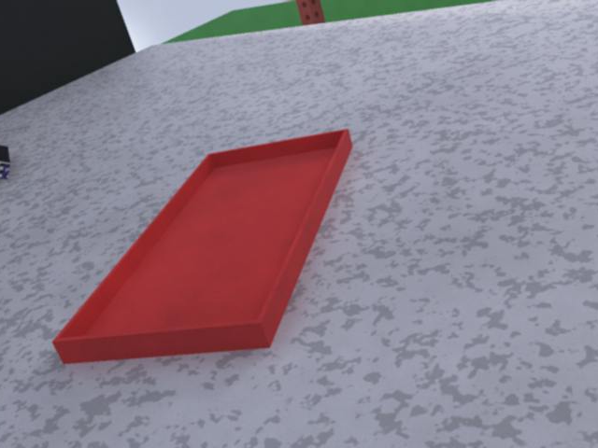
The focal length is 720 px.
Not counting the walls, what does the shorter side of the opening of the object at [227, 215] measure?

approx. 7.4 centimetres

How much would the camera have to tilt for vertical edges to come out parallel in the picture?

approx. 25°

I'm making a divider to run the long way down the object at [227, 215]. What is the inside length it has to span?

approx. 15.7 centimetres

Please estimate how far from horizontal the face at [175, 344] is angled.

approx. 90°

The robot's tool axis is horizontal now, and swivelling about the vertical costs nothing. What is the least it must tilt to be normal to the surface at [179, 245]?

approx. 90°

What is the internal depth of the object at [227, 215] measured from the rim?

approx. 0.8 centimetres

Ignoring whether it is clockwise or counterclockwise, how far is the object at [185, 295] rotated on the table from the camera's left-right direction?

approx. 77°

